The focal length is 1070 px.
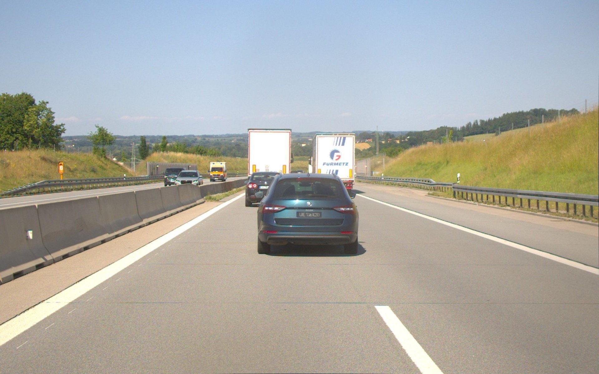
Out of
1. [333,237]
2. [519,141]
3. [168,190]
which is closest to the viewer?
[333,237]

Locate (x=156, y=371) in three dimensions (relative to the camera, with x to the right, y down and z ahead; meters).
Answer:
(-1.07, 1.42, 8.11)

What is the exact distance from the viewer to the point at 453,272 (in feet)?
52.4

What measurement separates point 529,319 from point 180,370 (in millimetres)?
4433

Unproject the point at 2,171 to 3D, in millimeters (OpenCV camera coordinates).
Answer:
(-21987, -862, 79805)

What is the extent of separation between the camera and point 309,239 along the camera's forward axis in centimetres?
1687

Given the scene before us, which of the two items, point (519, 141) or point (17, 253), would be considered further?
point (519, 141)

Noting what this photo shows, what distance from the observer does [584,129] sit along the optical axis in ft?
181

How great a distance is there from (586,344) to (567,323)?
126 centimetres

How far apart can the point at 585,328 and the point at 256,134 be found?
52.6 m

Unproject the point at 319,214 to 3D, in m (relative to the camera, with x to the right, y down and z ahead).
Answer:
(0.35, 0.51, 17.12)

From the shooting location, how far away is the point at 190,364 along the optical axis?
843 centimetres

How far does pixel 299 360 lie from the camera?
28.3 feet

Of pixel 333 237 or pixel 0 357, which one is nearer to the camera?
pixel 0 357

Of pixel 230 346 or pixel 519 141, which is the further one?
pixel 519 141

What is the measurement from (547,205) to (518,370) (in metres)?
33.3

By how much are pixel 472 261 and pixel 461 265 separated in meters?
0.68

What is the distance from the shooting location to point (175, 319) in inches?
431

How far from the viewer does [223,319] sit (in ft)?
35.8

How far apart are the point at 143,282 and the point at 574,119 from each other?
54955mm

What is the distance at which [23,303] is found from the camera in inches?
485

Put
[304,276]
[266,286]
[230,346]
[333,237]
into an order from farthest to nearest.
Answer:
[333,237], [304,276], [266,286], [230,346]

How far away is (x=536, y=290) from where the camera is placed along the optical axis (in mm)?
13731
